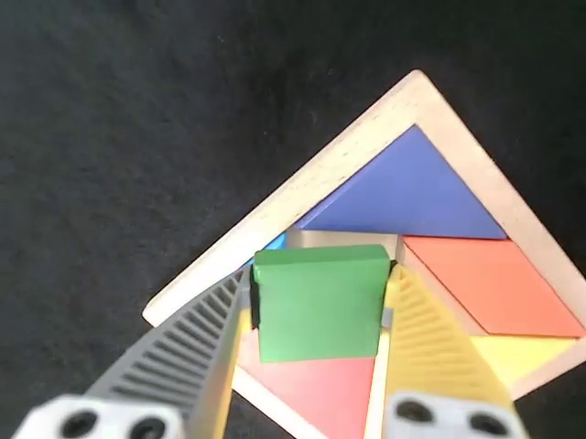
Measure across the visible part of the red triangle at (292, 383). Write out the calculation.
Physical size: about 4.6 cm
Endpoints: (250, 374), (368, 401)
Size in the image = sqrt((368 - 250)^2 + (401 - 374)^2) = 121 px
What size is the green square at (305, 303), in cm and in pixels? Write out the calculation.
Physical size: about 3.4 cm
Endpoints: (260, 306), (382, 300)
Size in the image = sqrt((382 - 260)^2 + (306 - 300)^2) = 122 px
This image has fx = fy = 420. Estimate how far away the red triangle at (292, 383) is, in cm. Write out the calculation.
Distance = focal length * physical size / size in the image = 420 * 4.6 / 121 = 16.0 cm
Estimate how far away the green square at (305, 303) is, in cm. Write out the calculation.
Distance = focal length * physical size / size in the image = 420 * 3.4 / 122 = 11.7 cm
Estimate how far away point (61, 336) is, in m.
0.158
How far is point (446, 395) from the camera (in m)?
0.079
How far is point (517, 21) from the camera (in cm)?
11.2
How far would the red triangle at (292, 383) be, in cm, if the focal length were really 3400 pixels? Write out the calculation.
Distance = focal length * physical size / size in the image = 3400 * 4.6 / 121 = 129.3 cm
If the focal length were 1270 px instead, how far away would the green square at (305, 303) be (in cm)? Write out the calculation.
Distance = focal length * physical size / size in the image = 1270 * 3.4 / 122 = 35.4 cm
